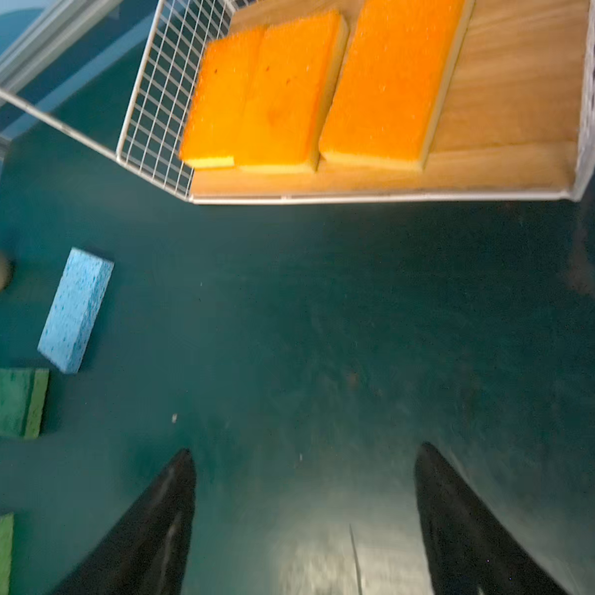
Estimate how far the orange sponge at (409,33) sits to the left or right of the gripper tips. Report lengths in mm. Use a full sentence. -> Taken left-right from the claw, the orange sponge at (409,33) is located 72 millimetres right.
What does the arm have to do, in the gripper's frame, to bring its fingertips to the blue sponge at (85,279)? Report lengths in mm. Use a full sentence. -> The hand-frame displacement from the fingertips to the blue sponge at (85,279) is 245 millimetres left, 83 millimetres down and 278 millimetres forward.
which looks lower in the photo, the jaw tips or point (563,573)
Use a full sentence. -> In the photo, point (563,573) appears lower than the jaw tips.
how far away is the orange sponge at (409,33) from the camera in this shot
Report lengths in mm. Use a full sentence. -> The scene depth at the orange sponge at (409,33) is 219 millimetres.
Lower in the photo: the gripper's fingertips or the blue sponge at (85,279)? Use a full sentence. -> In the photo, the gripper's fingertips appear lower than the blue sponge at (85,279).
